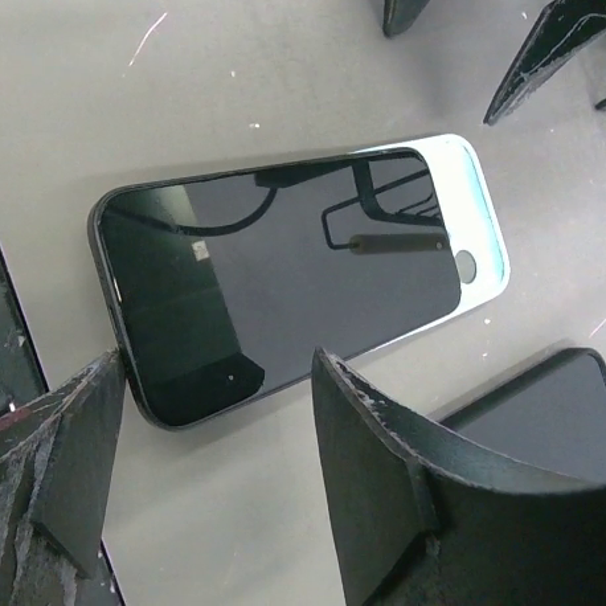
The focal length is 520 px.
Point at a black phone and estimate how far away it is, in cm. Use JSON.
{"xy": [273, 282], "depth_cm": 18.9}
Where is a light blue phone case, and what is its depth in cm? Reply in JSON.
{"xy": [482, 256], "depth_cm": 24.4}
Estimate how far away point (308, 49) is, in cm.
21.4
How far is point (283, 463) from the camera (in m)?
0.192
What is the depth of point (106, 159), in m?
0.175
